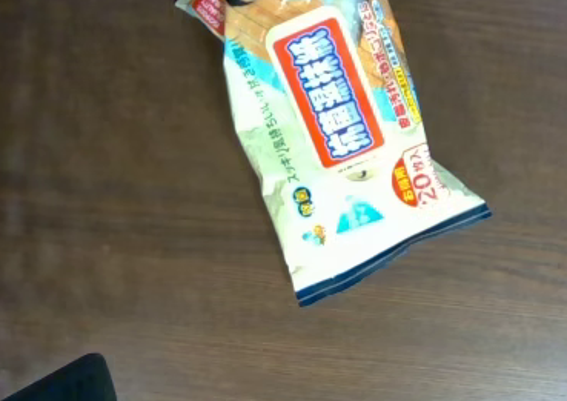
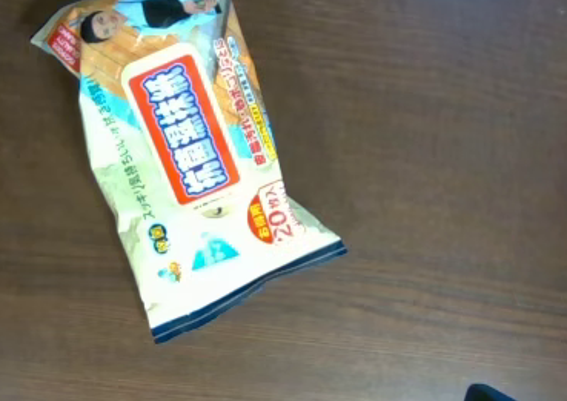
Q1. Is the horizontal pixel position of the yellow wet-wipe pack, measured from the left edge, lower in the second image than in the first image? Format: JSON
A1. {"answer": "yes"}

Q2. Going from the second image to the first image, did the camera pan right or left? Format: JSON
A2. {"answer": "left"}

